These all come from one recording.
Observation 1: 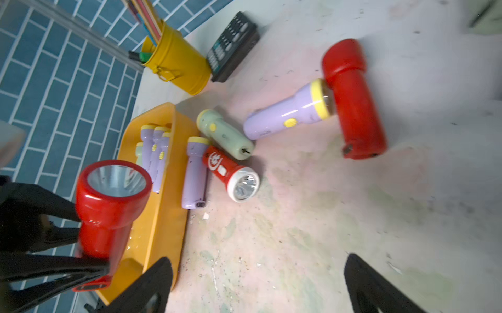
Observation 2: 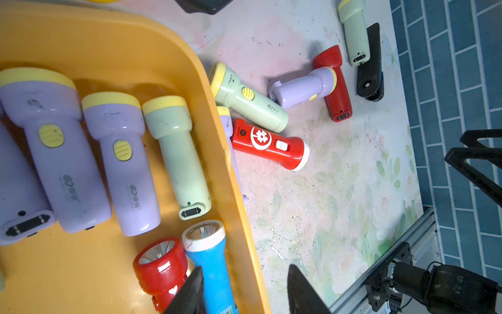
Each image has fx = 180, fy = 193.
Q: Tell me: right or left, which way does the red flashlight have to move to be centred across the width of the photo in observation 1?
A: right
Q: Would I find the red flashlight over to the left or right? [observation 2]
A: left
